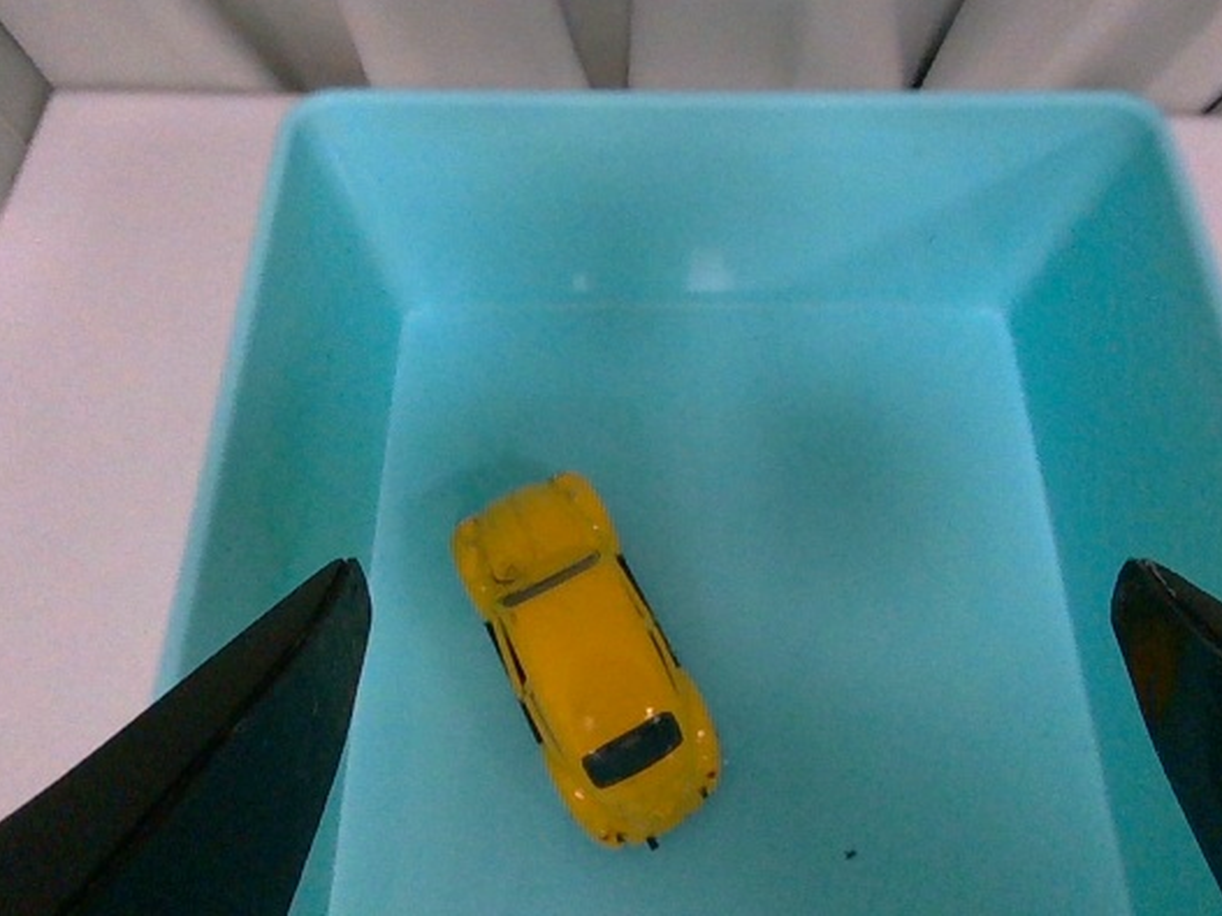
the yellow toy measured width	4.3 cm
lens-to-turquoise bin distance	33.8 cm
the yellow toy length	10.3 cm
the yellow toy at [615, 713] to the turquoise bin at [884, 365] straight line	16.4 cm
